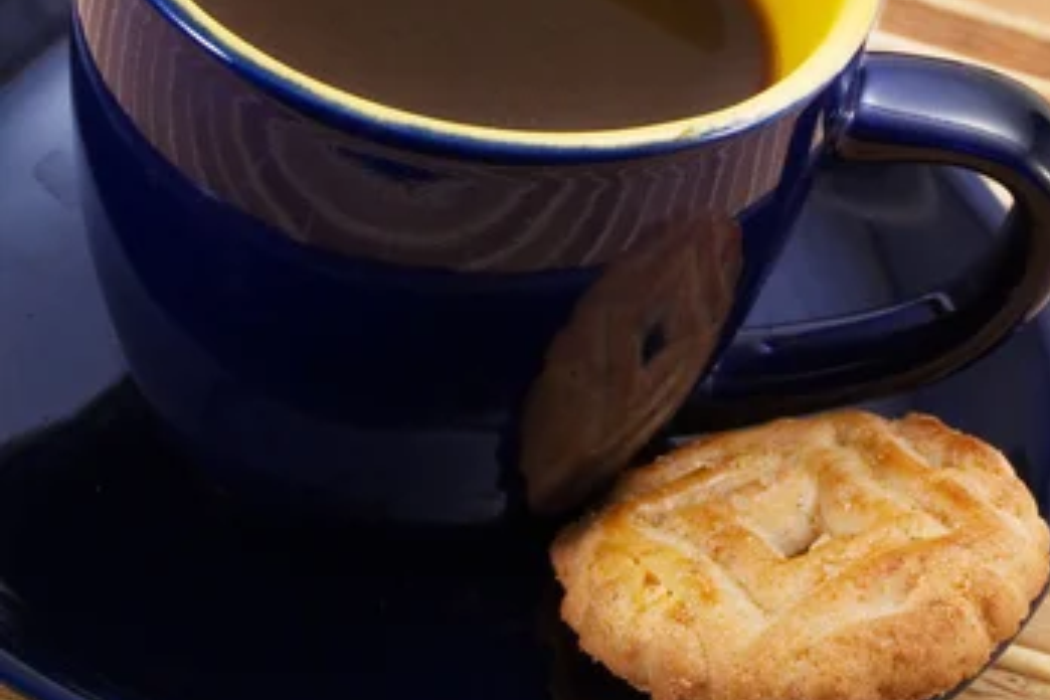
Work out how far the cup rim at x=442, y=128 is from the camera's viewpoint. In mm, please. 407 millimetres
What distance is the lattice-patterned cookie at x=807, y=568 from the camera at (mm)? 431 millimetres
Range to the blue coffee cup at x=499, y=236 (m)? 0.415 metres
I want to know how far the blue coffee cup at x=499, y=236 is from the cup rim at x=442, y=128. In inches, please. 0.6 inches
